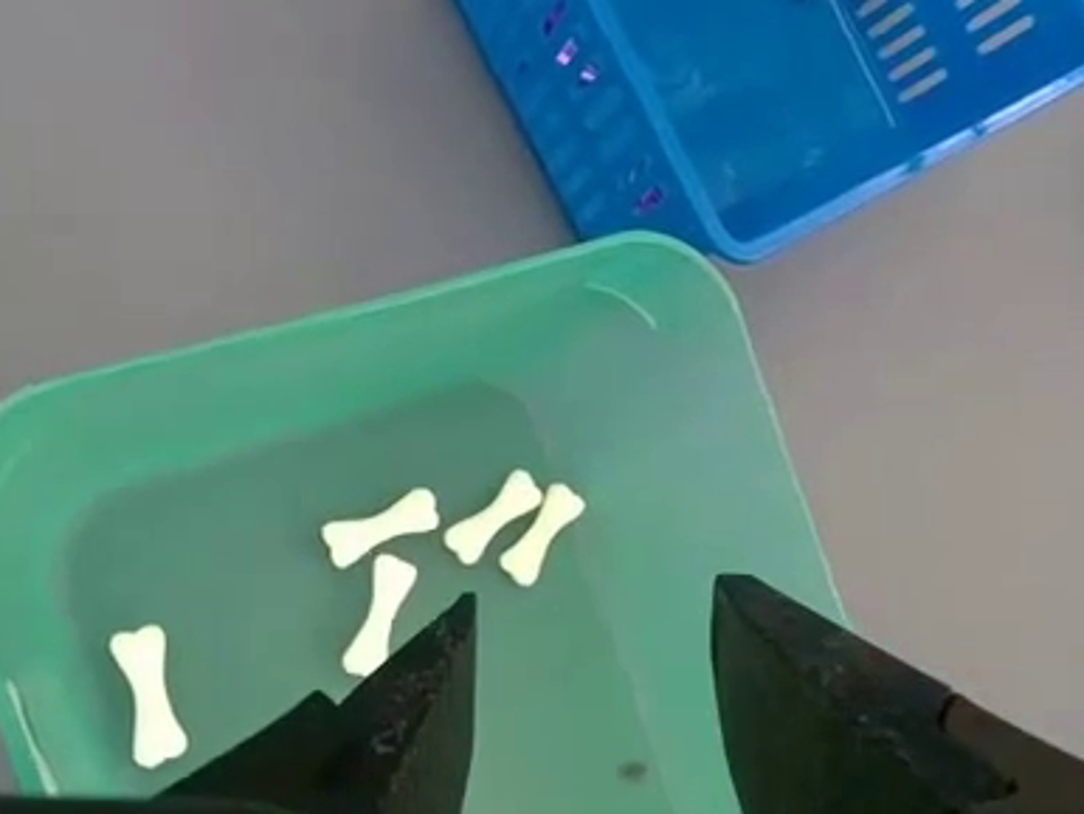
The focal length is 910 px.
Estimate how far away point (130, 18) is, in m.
0.19
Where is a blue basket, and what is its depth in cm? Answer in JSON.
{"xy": [727, 108], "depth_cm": 25.7}
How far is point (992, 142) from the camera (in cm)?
31.0
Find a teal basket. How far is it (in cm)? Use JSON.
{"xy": [147, 483], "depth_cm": 18.2}
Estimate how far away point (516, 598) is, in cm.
21.2
